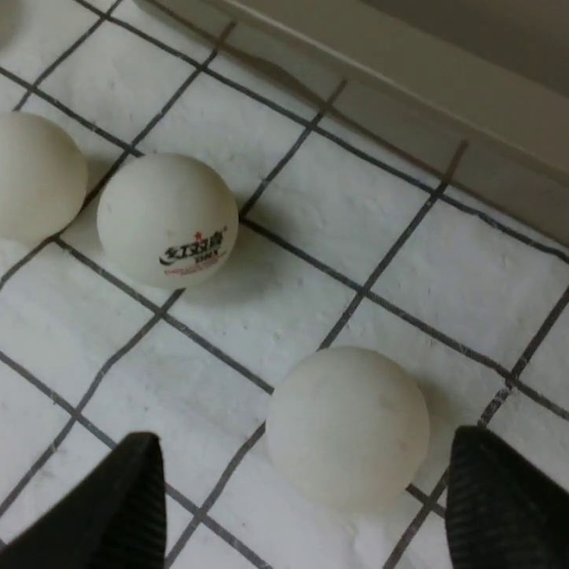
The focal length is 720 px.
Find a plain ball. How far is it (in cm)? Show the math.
Pixel: (346, 413)
Edge pixels: (287, 375), (410, 481)
Span in pixels = √((410 - 287)² + (481 - 375)²) = 162 px
Physical span ≈ 3.8 cm
Distance = focal length × physical span / span in pixels = 720 × 3.8 / 162 = 16.9 cm
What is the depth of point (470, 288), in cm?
21.0
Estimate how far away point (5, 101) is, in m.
0.263
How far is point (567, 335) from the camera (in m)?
0.199
